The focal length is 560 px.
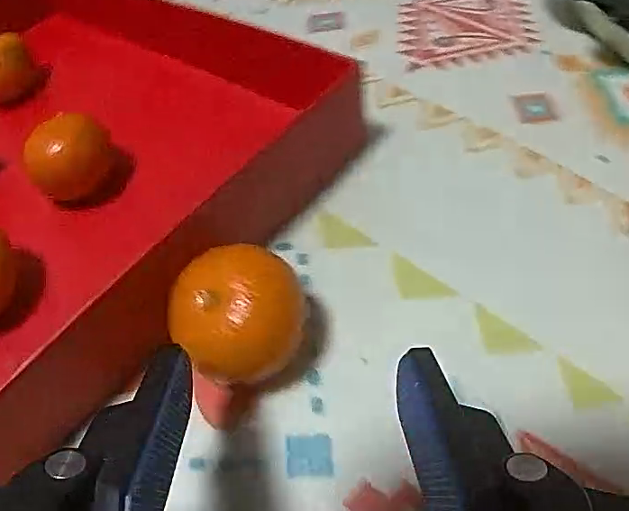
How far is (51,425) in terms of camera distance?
13.3cm

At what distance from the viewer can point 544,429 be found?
135mm

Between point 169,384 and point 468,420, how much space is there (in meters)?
0.055

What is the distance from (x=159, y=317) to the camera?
0.493 ft

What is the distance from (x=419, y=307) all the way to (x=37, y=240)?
0.136 m

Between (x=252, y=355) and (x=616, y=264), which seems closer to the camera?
(x=252, y=355)

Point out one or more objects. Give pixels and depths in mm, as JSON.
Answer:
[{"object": "loose tangerine", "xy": [237, 310], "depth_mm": 131}]

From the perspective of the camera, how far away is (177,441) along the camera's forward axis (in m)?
0.094

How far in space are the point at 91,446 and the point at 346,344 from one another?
0.088m

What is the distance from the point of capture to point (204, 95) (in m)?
0.225

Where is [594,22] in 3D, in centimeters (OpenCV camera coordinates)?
(13.8, -11.1, 22.8)

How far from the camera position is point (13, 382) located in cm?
11.5

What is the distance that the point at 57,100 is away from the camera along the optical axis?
0.236 meters

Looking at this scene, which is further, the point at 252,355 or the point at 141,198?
the point at 141,198

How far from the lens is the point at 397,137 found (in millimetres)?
205

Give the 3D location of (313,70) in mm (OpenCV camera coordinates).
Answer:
(0, -66, 191)

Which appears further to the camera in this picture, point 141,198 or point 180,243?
point 141,198

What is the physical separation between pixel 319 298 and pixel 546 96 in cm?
13.5
